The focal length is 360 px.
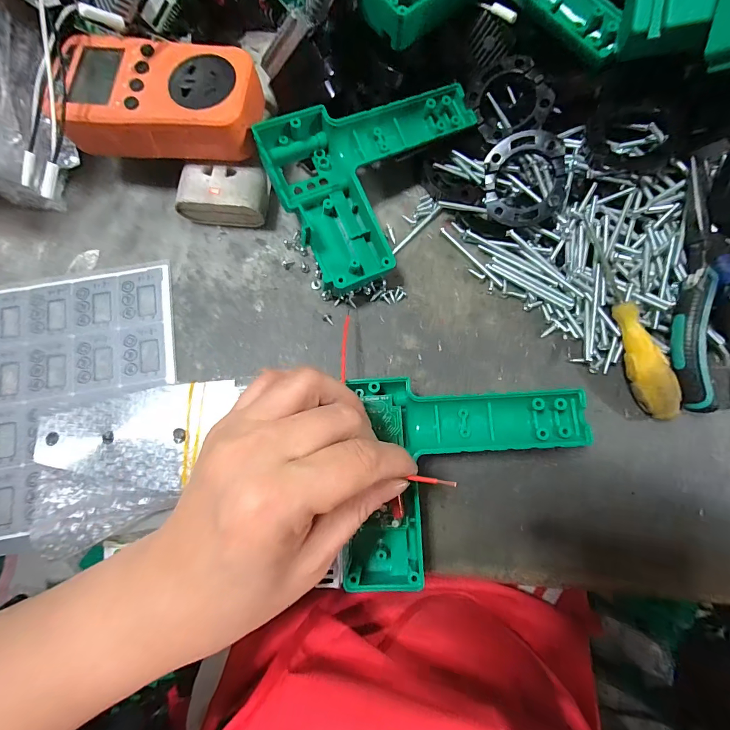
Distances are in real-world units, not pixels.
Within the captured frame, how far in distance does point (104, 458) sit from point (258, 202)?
193 millimetres

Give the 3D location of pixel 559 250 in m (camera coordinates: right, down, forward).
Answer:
(0.138, -0.081, 0.252)

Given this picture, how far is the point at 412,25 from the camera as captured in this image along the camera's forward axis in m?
0.232

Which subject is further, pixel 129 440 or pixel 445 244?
pixel 445 244

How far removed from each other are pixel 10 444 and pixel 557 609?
482 millimetres

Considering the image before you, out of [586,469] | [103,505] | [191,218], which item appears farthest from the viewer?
[191,218]

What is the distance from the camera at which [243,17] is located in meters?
0.270

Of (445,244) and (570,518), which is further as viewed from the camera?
(445,244)

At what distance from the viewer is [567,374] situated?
0.805ft

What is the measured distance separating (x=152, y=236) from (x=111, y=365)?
0.333 ft

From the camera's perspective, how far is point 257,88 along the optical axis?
0.238m

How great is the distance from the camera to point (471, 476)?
230 millimetres

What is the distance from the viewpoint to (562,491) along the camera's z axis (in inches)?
9.08

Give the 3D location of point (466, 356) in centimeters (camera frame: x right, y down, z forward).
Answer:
(7.1, -0.6, 24.9)

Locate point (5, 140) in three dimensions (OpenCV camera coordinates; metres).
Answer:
(-0.234, -0.146, 0.232)

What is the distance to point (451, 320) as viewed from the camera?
254mm

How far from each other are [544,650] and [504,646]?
4.7 cm

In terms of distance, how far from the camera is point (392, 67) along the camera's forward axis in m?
0.267

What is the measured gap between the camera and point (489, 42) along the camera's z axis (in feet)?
0.852

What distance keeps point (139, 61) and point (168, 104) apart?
0.040 meters

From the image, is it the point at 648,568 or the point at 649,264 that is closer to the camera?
the point at 648,568

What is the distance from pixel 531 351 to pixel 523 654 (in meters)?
0.272

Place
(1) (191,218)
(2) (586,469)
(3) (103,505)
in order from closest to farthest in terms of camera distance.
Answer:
1. (3) (103,505)
2. (2) (586,469)
3. (1) (191,218)
